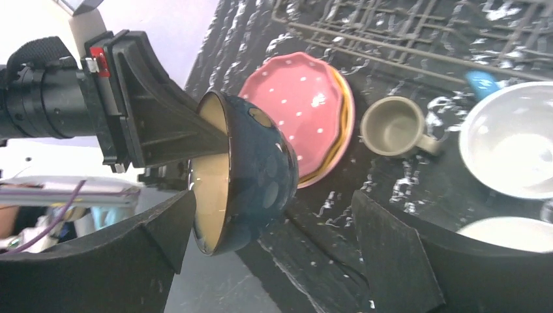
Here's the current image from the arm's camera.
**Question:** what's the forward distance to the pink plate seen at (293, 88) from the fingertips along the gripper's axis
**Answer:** 26.4 cm.

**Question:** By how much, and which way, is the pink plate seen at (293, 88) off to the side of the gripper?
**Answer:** Just about 3.5 cm right.

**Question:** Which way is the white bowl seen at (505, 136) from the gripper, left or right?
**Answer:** It's right for the white bowl seen at (505, 136).

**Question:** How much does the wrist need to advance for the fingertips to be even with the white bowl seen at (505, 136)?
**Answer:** Estimated 10.5 cm.

